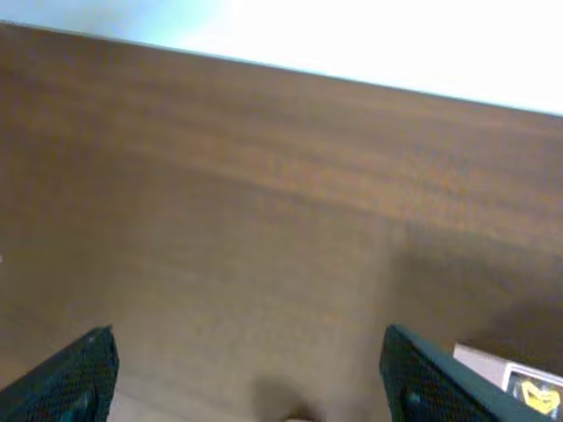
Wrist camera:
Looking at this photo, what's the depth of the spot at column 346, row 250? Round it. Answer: Around 41 centimeters.
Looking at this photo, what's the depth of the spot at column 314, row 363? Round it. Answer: Around 39 centimeters.
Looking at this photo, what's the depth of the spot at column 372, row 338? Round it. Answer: Around 39 centimeters.
